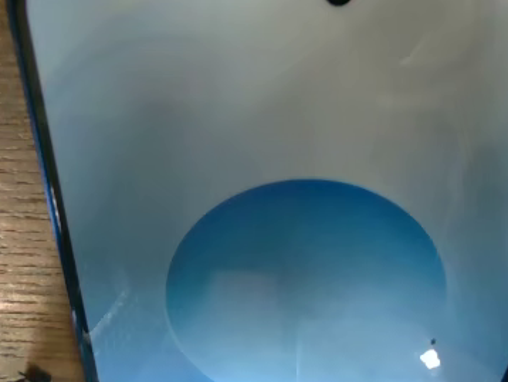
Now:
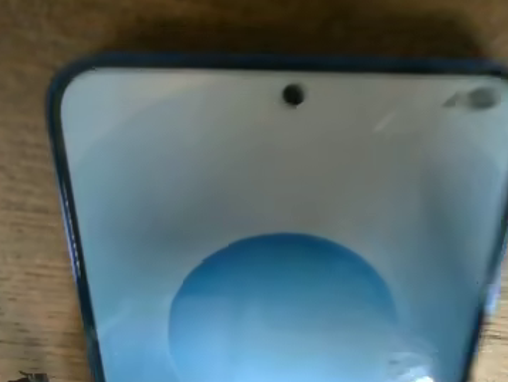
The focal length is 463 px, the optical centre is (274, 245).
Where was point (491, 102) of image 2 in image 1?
moved
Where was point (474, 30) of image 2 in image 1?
out of view
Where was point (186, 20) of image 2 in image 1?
out of view
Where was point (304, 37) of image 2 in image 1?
out of view
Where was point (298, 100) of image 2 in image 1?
moved
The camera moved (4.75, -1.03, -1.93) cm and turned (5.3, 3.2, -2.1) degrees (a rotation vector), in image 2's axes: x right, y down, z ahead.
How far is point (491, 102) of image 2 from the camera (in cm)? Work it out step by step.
Same point in image 1: it moved, so can't triangulate
Depth by eye ≈ 7.5 cm
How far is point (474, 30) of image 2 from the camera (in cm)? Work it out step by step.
Same point in image 1: out of view, so can't triangulate
Depth by eye ≈ 7.5 cm
